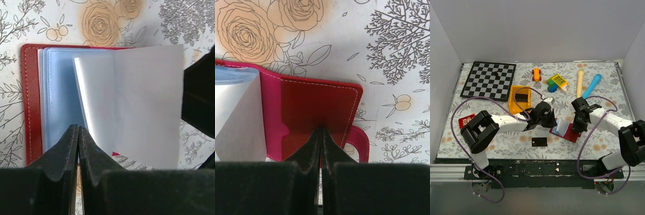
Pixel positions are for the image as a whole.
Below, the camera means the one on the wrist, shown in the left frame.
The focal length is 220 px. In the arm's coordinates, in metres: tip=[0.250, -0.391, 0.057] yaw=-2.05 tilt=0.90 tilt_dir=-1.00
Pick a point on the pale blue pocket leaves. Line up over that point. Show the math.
Pale blue pocket leaves: at (56, 89)
Spot straight below the gripper: (58, 123)
Gap right in the image ≈ -0.003 m
Gap up in the image ≈ 0.028 m
Image right, in the arm's axes = (cos(yaw), sin(yaw)) = (cos(-2.05), sin(-2.05)) = (-0.461, -0.887)
Image up, in the arm's axes = (-sin(yaw), cos(yaw)) = (0.887, -0.461)
Move = gap right × image right + gap up × image up = -0.003 × (-0.461, -0.887) + 0.028 × (0.887, -0.461) = (0.026, -0.010) m
New position = tip + move = (0.250, -0.391) + (0.026, -0.010) = (0.276, -0.401) m
Distance to move = √(0.026² + (-0.010)²) = 0.028 m
Already lined up (within 0.02 m)? 0.028 ≥ 0.02, so no
